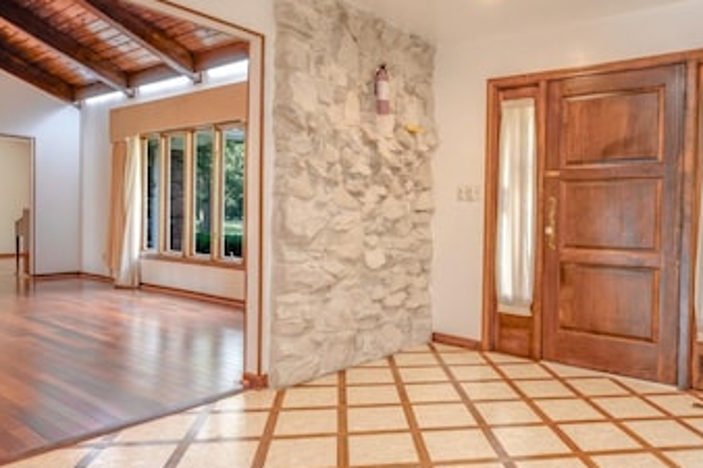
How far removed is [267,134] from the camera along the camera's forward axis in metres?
3.34

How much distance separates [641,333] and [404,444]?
1848 millimetres

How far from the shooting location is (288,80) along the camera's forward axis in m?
3.26

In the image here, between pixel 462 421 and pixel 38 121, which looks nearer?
pixel 462 421

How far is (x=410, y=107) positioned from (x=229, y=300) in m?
3.50

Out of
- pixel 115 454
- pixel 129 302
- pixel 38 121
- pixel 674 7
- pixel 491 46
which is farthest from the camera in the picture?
pixel 38 121

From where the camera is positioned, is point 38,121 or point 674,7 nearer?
point 674,7

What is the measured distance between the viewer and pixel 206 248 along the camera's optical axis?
7071 millimetres

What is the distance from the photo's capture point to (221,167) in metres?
6.83

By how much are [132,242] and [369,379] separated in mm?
5238

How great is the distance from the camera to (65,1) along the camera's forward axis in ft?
19.3

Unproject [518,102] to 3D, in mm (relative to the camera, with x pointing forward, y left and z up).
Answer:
(3875, -1260, 971)

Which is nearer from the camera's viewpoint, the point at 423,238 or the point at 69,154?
the point at 423,238

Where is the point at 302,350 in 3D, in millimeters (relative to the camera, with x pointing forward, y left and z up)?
(3421, 268, -713)

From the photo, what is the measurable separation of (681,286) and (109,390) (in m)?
3.47

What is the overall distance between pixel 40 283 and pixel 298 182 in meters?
6.10

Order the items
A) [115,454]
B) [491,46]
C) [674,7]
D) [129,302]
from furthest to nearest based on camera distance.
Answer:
[129,302] > [491,46] > [674,7] > [115,454]

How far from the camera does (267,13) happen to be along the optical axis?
3.28 metres

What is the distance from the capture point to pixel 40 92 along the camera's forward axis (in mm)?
8662

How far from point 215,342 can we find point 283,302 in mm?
1546

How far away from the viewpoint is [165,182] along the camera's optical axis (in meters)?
7.60

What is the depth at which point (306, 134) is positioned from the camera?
336 cm

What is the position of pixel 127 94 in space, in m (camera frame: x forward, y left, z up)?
(7.98, 2.98, 1.92)
